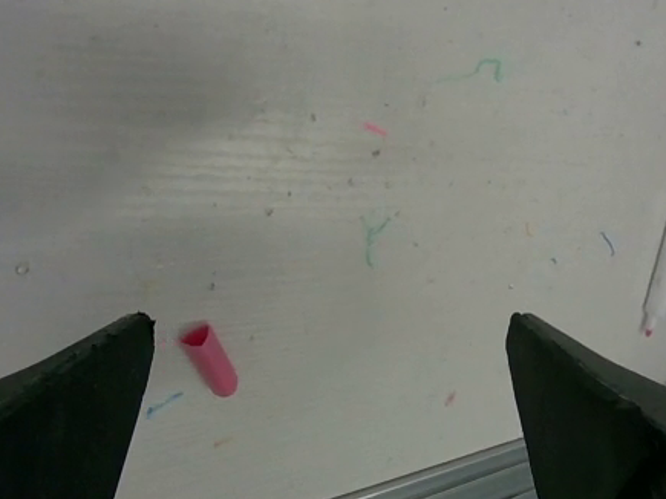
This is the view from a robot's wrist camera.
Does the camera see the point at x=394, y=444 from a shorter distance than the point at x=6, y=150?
No.
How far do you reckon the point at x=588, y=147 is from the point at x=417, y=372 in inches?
About 5.8 in.
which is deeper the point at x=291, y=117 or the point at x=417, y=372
The point at x=417, y=372.
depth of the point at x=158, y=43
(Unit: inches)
About 7.6 in.
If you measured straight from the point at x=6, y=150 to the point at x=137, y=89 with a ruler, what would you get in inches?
About 1.7 in.
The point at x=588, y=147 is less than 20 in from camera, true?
Yes.
